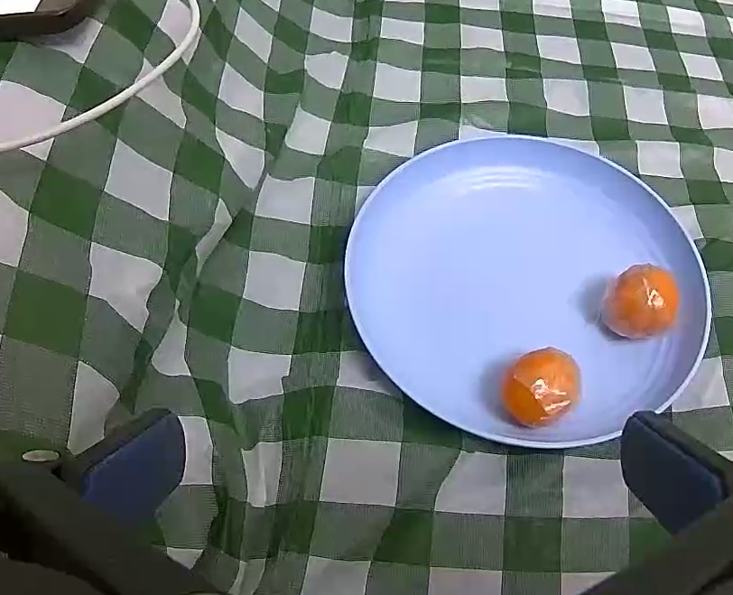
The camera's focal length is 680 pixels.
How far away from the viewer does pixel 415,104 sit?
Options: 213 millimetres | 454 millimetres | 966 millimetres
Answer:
454 millimetres
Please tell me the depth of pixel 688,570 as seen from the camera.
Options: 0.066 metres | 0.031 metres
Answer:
0.066 metres
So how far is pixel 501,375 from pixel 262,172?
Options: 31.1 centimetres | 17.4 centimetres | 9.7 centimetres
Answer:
17.4 centimetres
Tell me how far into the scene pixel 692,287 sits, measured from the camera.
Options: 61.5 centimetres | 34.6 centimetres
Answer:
34.6 centimetres
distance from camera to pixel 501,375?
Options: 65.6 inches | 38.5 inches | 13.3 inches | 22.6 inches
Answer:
13.3 inches
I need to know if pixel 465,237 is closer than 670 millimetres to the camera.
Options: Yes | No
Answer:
Yes
